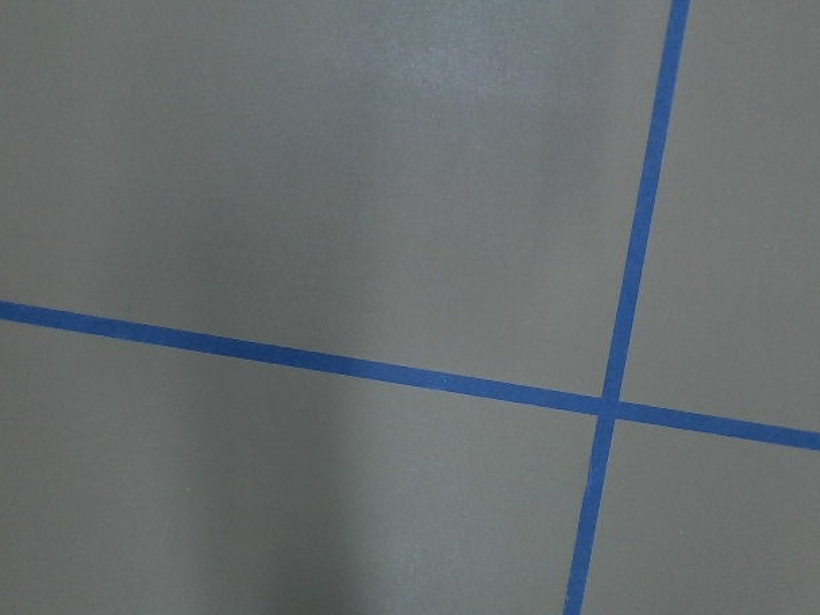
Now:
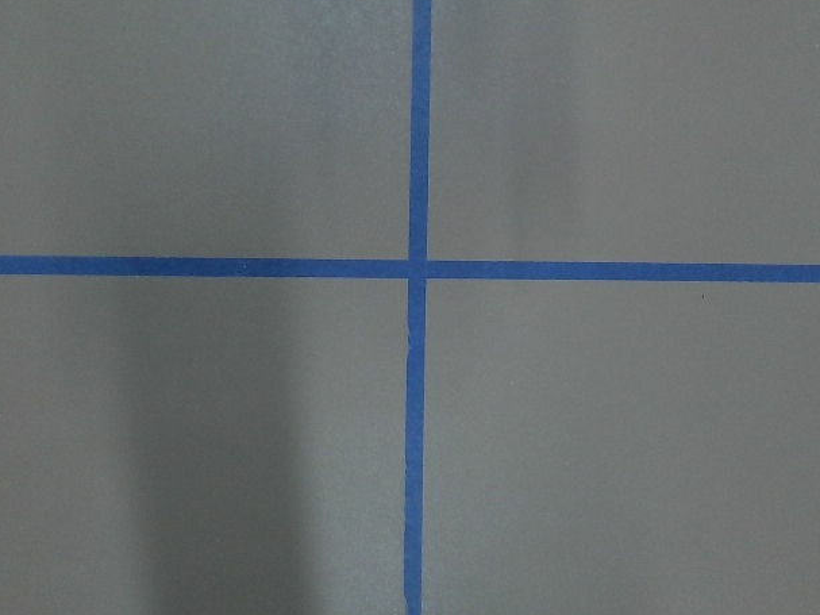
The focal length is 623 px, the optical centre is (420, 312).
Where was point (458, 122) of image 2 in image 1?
[671, 272]
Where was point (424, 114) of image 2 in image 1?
[640, 260]
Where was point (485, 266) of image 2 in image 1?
[674, 415]
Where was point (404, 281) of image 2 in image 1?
[594, 418]
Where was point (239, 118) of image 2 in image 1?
[463, 238]
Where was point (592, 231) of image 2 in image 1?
[782, 396]
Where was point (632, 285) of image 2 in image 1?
[813, 455]
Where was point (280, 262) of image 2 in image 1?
[478, 382]
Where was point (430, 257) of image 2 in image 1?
[622, 398]
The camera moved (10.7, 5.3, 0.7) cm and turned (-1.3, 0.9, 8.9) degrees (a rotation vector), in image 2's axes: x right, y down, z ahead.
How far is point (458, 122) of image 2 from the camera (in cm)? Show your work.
Same point in image 1: (671, 272)
Lens distortion: small
With the camera's turn undone = (671, 272) rotated by (1.3, -0.9, -8.9) degrees = (650, 221)
Disparity in x = 650 − 458 = 192 px
Pixels from centre = 650 − 420 = 230 px
Depth = (focal length × move right − pixels from centre × move ahead) ÷ disparity = (623 × 10.7 − 230 × 0.7) ÷ 192 = (6666.1 − 161) ÷ 192 = 6505.1 ÷ 192 = 33.9 cm
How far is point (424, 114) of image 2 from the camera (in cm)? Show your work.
Same point in image 1: (640, 260)
Lens distortion: small
With the camera's turn undone = (640, 260) rotated by (1.3, -0.9, -8.9) degrees = (618, 213)
Disparity in x = 618 − 424 = 194 px
Pixels from centre = 618 − 420 = 198 px
Depth = (focal length × move right − pixels from centre × move ahead) ÷ disparity = (623 × 10.7 − 198 × 0.7) ÷ 194 = (6666.1 − 138.6) ÷ 194 = 6527.5 ÷ 194 = 33.6 cm
